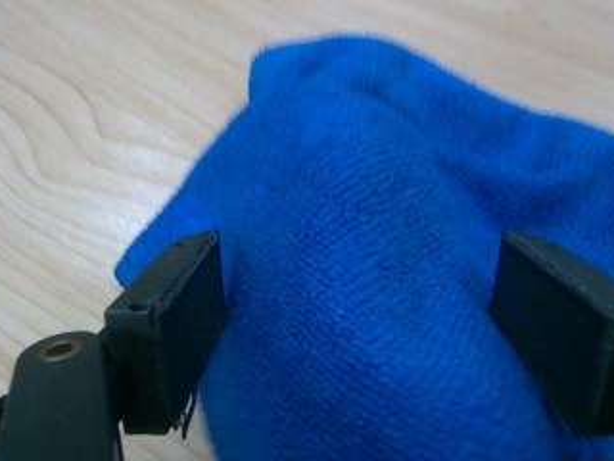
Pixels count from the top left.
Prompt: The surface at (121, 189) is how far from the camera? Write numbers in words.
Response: one hundred fifty-two millimetres

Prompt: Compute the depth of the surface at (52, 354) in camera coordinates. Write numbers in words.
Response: sixty-two millimetres

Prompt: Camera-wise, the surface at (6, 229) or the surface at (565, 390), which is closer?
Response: the surface at (565, 390)

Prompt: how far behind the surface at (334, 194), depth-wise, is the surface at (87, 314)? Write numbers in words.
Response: thirty-four millimetres

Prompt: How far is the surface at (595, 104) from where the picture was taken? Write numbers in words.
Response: one hundred sixty-five millimetres

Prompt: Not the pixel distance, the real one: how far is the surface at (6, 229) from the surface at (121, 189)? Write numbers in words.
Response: thirty-nine millimetres

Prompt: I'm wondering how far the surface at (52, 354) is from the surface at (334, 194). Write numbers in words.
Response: sixty-one millimetres

